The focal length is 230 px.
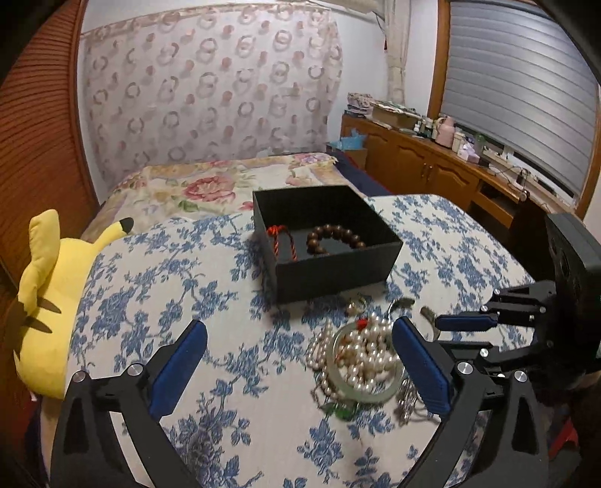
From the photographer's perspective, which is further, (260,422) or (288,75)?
(288,75)

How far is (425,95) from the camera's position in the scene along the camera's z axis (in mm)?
1461

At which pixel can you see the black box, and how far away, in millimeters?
(331, 244), 291 millimeters

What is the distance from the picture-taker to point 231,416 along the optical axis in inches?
5.33

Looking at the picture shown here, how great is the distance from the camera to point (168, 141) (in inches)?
61.92

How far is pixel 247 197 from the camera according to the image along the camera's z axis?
37.89 inches

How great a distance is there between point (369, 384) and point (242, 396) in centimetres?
9.9

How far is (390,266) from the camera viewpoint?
0.761 ft

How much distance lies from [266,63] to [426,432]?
2251 millimetres

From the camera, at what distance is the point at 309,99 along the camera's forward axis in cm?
178.1

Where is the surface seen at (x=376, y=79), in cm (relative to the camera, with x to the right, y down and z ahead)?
(80.6, -185.3, 181.6)

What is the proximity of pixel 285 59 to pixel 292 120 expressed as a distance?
610 millimetres

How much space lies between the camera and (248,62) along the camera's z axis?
139.1 cm

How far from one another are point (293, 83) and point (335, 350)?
7.169 feet

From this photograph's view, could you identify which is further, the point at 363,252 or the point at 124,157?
the point at 124,157

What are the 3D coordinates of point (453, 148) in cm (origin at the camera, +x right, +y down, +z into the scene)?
(111.4, -77.7, 127.8)

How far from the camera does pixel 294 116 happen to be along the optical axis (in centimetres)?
186.1

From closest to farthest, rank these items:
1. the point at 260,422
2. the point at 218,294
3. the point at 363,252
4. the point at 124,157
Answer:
the point at 260,422 → the point at 363,252 → the point at 218,294 → the point at 124,157

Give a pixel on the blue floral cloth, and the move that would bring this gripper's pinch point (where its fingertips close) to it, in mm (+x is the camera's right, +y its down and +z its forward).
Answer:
(188, 270), offset (-127, -17, 110)
